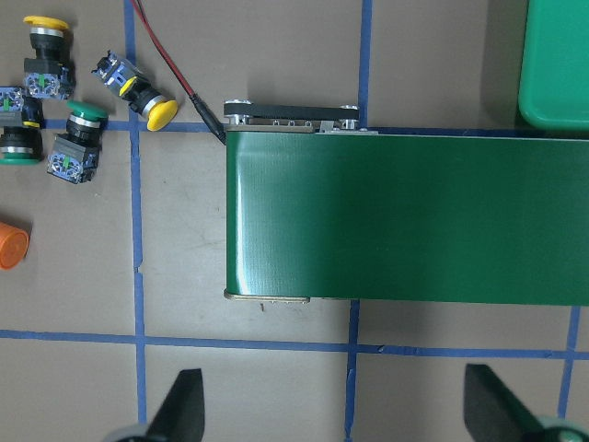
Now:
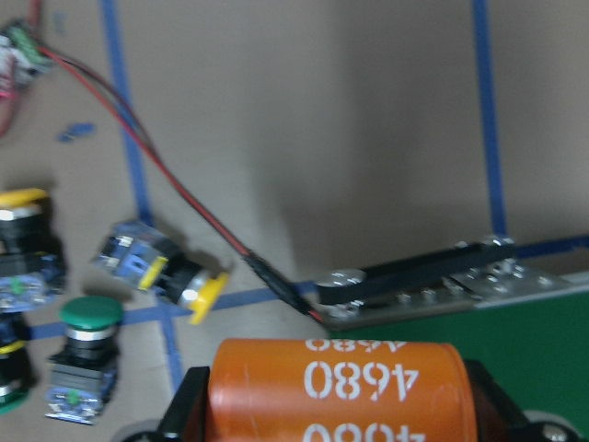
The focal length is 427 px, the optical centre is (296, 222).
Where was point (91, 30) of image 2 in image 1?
out of view
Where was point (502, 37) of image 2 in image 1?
out of view
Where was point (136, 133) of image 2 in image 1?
out of view
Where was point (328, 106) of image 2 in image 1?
out of view
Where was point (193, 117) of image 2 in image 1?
out of view
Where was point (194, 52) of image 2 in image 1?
out of view
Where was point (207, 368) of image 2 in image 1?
on the gripper
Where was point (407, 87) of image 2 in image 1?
out of view
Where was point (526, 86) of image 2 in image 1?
out of view
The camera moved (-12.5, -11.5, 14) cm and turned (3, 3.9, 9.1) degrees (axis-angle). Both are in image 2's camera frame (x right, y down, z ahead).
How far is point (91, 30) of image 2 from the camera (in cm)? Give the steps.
Same point in image 1: out of view, so can't triangulate
Depth by eye ≈ 29.8 cm
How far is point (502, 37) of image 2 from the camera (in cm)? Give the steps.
Same point in image 1: out of view, so can't triangulate
Depth by eye ≈ 29.6 cm
